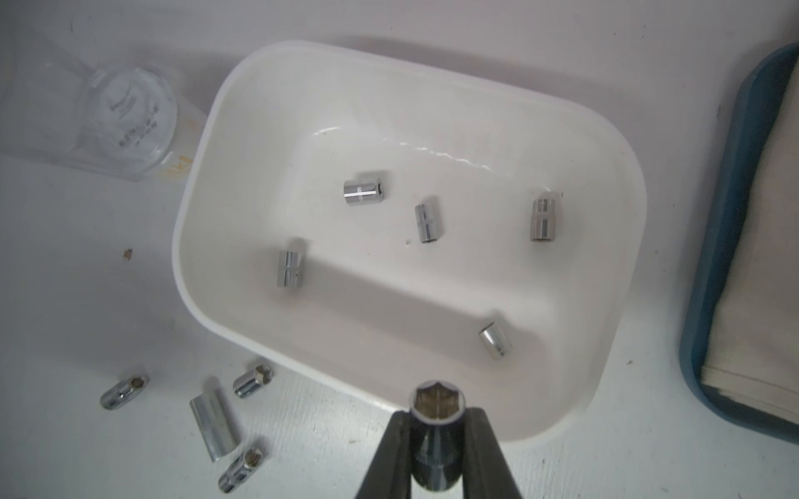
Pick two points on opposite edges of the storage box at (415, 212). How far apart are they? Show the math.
Physical size ≈ 16.6 cm
Endpoints: (357, 398), (459, 74)
Size in pixels = sqrt((459 - 357)^2 + (398 - 74)^2) = 340 px
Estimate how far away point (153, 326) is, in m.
0.233
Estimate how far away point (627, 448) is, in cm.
18.2
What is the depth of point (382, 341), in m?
0.203
